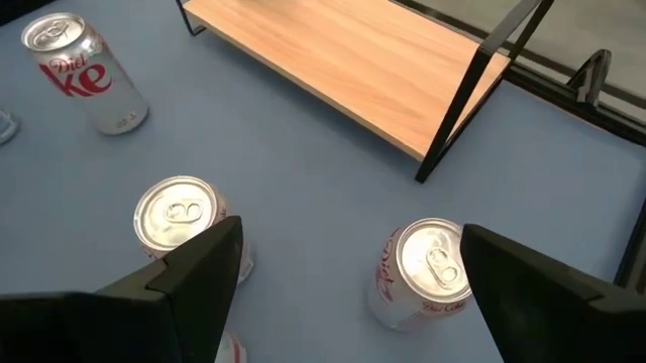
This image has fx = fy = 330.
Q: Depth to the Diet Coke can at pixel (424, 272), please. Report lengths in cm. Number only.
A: 20.3
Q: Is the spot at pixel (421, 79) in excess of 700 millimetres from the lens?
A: No.
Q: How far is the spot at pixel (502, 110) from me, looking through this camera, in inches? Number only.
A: 17.0
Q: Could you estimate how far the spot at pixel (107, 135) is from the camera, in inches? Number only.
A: 15.5
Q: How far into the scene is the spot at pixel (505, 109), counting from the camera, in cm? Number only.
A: 43.4
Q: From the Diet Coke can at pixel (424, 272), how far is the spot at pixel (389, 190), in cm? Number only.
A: 17.0
